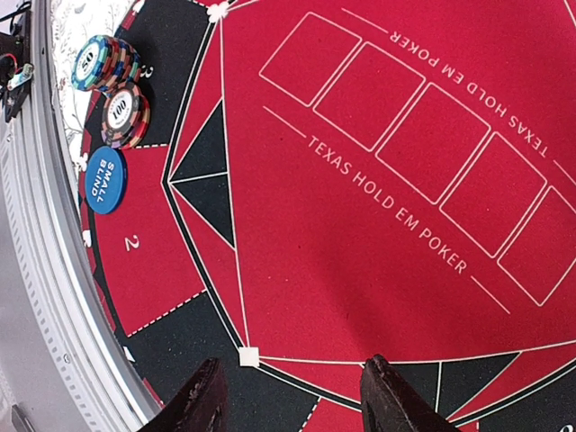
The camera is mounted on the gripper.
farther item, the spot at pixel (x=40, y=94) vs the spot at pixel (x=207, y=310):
The spot at pixel (x=40, y=94).
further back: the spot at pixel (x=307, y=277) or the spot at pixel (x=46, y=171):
The spot at pixel (x=46, y=171).
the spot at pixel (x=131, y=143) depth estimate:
7.0 inches.
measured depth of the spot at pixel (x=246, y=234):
6.1 inches.
